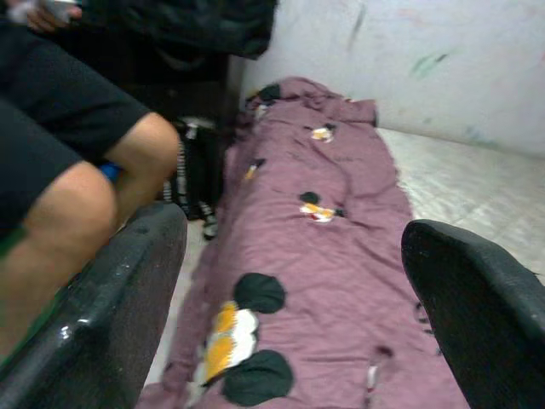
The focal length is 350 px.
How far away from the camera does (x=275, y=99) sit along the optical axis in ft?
4.339

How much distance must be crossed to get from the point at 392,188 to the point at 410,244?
0.894 meters

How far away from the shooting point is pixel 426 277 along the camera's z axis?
0.089 meters

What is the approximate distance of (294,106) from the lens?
4.217 feet

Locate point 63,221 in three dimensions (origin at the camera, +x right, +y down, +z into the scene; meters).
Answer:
(-0.311, 0.026, 0.507)

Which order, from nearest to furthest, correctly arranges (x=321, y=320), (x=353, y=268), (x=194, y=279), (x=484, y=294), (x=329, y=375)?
(x=484, y=294), (x=329, y=375), (x=321, y=320), (x=353, y=268), (x=194, y=279)

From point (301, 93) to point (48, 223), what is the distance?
1.033 metres

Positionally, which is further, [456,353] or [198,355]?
[198,355]

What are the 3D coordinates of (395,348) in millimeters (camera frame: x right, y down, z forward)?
(175, 208, 495)

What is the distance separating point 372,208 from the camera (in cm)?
83.4

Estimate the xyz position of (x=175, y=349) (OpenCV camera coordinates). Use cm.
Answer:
(-25.1, 37.2, 87.6)

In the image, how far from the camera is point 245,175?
1.005m

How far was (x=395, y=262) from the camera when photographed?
0.686 metres

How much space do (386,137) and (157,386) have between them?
3.745 feet

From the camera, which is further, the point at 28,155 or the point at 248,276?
the point at 248,276

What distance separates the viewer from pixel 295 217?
0.767 m

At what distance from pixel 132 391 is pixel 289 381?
0.436 meters

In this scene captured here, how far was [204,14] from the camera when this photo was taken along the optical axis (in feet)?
2.949

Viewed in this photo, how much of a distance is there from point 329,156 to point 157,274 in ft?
3.248

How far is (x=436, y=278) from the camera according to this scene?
84 mm

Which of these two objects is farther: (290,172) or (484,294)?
(290,172)

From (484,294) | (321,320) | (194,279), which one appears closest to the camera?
(484,294)
